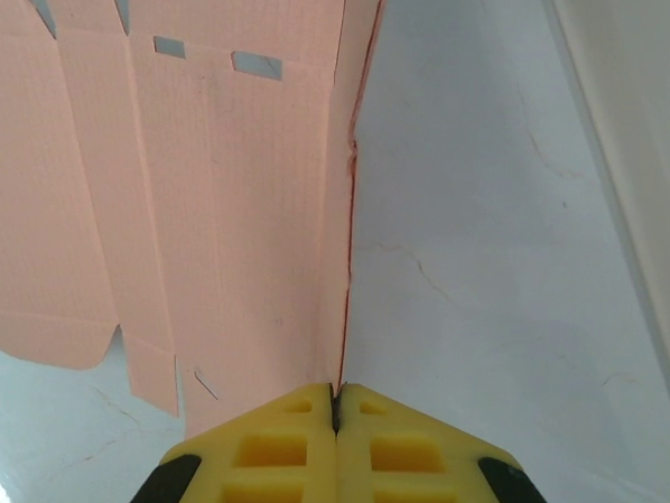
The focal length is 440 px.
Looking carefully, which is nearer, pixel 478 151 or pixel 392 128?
pixel 392 128

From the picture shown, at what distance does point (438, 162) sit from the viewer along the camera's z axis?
37.8 cm

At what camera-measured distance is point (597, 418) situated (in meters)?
0.453

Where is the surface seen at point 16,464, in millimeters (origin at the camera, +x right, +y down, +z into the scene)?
(-198, 132, 270)

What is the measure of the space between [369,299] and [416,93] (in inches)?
6.98

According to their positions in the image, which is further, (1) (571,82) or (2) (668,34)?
(1) (571,82)

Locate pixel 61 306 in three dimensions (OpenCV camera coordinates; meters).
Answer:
(-0.155, 0.031, 0.246)

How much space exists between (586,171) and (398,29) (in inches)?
9.46

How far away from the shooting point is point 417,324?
37.3cm

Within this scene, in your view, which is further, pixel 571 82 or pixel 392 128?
pixel 571 82

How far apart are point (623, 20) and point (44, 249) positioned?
0.495 meters

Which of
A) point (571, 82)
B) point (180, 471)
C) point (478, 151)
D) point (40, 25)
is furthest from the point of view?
point (571, 82)

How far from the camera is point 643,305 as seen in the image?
47.7cm

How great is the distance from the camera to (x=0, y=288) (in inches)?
9.36

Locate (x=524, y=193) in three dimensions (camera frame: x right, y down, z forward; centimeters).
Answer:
(17.9, -5.5, 41.4)

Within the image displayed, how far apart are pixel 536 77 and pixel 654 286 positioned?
10.45 inches

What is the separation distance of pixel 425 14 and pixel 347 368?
0.994 ft

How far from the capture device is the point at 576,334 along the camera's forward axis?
17.34 inches

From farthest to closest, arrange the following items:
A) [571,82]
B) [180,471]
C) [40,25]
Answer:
[571,82] > [40,25] > [180,471]

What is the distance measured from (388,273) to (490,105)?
0.599 ft

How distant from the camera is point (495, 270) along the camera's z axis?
0.402 meters

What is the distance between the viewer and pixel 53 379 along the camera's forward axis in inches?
10.87

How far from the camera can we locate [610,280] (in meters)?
0.457
